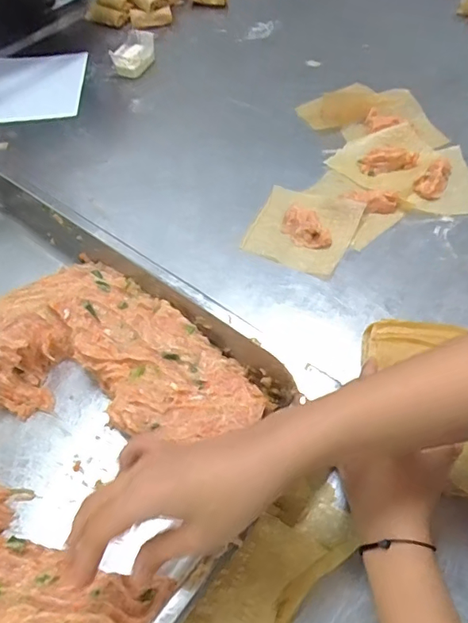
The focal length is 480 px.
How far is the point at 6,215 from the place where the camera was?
58.9 centimetres

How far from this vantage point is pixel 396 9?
1.026 metres

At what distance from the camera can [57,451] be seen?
428 millimetres

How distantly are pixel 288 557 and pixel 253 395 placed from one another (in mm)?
126

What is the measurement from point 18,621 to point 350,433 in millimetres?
260

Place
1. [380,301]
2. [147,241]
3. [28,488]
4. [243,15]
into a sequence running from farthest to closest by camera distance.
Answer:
[243,15], [147,241], [380,301], [28,488]

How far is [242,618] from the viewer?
1.094ft

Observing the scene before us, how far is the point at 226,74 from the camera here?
0.758m

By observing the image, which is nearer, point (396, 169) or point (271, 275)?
point (271, 275)

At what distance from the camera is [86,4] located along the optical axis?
86.9 cm

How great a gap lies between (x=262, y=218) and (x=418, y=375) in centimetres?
33.6

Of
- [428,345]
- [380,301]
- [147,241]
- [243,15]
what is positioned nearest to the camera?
[428,345]

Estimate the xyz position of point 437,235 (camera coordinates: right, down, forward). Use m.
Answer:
(0.235, -0.087, 0.557)

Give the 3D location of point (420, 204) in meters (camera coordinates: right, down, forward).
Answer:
(0.225, -0.129, 0.581)

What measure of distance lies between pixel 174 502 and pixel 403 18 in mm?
1130

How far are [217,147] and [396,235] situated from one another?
0.928 feet

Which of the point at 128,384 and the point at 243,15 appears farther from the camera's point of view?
the point at 243,15

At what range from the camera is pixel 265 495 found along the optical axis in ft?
0.861

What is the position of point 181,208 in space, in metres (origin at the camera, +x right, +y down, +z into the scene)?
(-0.068, -0.132, 0.622)

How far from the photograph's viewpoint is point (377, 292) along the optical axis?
1.683 ft

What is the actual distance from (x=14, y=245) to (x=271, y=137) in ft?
1.223

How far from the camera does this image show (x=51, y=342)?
1.530 ft

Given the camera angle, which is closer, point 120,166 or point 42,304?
point 42,304
